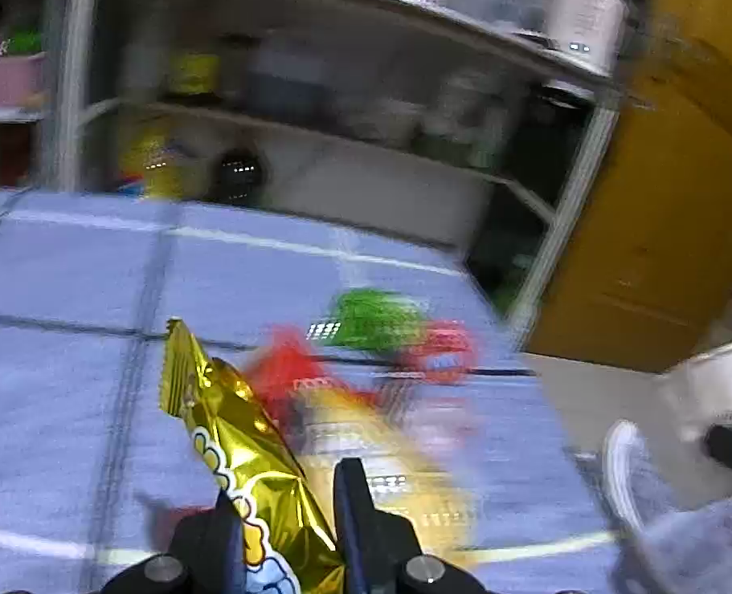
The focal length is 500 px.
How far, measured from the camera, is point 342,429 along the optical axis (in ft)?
0.637

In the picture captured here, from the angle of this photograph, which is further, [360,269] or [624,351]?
[624,351]

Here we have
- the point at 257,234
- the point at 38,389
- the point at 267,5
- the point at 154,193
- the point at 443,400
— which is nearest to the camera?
the point at 38,389

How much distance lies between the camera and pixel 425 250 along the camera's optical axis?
1.765 feet

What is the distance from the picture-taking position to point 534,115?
4.004 ft

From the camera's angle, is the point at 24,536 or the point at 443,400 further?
the point at 443,400

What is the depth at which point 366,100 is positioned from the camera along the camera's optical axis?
1.104 metres

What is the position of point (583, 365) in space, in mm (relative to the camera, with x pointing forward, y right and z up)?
(1361, 652, -187)

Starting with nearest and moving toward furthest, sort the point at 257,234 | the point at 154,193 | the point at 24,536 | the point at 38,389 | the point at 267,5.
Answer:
the point at 24,536 < the point at 38,389 < the point at 257,234 < the point at 267,5 < the point at 154,193

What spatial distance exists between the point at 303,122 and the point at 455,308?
2.622ft

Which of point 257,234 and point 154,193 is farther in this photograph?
point 154,193

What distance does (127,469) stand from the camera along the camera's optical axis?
0.207 metres

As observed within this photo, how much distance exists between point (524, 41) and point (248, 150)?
27.81 inches

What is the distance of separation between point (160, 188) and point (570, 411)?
1.154 m

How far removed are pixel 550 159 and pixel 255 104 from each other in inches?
30.08

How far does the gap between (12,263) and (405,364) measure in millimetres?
307

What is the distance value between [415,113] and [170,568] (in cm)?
118.5

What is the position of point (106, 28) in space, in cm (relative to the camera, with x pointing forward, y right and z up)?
(81.0, -50.5, 57.5)

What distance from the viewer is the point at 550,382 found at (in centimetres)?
122.8

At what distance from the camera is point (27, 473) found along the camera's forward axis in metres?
0.180

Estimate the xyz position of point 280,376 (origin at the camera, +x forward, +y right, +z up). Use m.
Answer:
(0.236, -0.042, -0.039)

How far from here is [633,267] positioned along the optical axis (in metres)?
1.223

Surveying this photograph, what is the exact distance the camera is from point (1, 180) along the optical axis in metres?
0.849
